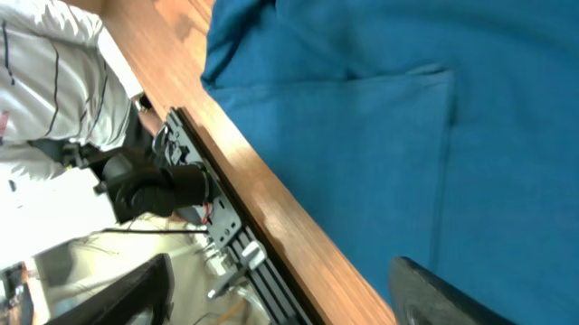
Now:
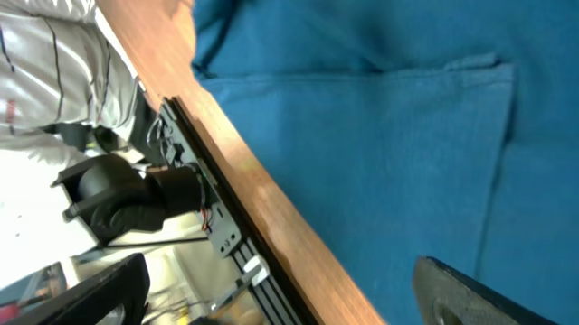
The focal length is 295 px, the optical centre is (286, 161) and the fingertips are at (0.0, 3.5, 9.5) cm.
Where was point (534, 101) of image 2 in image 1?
[466, 97]
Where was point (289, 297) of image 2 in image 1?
[285, 277]
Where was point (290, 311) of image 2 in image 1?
[286, 290]
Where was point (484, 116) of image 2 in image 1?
[432, 111]
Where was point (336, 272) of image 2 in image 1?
[326, 247]
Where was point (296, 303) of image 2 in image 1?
[290, 283]
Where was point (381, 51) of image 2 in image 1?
[357, 63]
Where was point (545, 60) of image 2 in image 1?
[470, 69]
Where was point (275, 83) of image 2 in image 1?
[274, 91]
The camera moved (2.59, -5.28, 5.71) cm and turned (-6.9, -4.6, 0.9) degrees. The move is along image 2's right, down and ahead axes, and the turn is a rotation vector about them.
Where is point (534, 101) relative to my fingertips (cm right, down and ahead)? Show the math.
Same point in image 1: (466, 97)
Lens distortion: small
Without the rotation = (466, 97) rotated by (6.9, 4.6, -0.9) degrees = (506, 50)
Parallax in y = 50 - 101 = -51 px
Pixels from centre = 50 - 161 = -111 px
Depth = (focal length * move down - pixels from centre * move ahead) / parallax = (295 * (-5.28) - (-111) * 5.71) / (-51) = (-1557.6 - (-633.81)) / (-51) = -923.79 / (-51) = 18.1 cm
Right of the camera ≈ 15.4 cm
Down from the camera ≈ -3.8 cm
Offset = (right, down, depth) - fingertips = (15.4, -3.8, 18.1) - (0.0, 3.5, 9.5) = (15.4, -7.3, 8.6) cm
Would the fingertips close on that exact spot? no
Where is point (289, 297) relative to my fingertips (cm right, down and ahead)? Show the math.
Same point in image 1: (285, 277)
Lens distortion: small
Without the rotation = (285, 277) rotated by (6.9, 4.6, -0.9) degrees = (310, 238)
Parallax in y = 238 - 297 = -59 px
Pixels from centre = 238 - 161 = 77 px
Depth = (focal length * move down - pixels from centre * move ahead) / parallax = (295 * (-5.28) - 77 * 5.71) / (-59) = (-1557.6 - 439.67) / (-59) = -1997.27 / (-59) = 33.9 cm
Right of the camera ≈ 0.4 cm
Down from the camera ≈ 15.8 cm
Offset = (right, down, depth) - fingertips = (0.4, 15.8, 33.9) - (0.0, 3.5, 9.5) = (0.4, 12.3, 24.4) cm
Would the fingertips close on that exact spot? no
